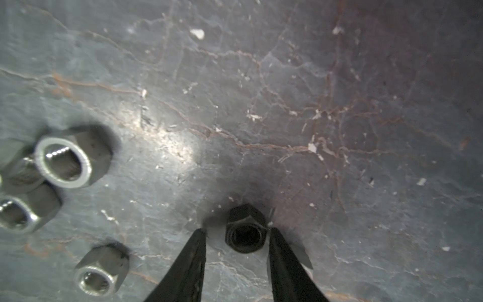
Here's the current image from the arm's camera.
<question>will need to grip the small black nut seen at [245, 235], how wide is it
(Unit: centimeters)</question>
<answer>2.1 cm</answer>
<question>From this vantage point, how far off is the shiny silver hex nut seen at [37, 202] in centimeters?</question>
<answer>8.5 cm</answer>
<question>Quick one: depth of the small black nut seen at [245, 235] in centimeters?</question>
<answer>9.1 cm</answer>
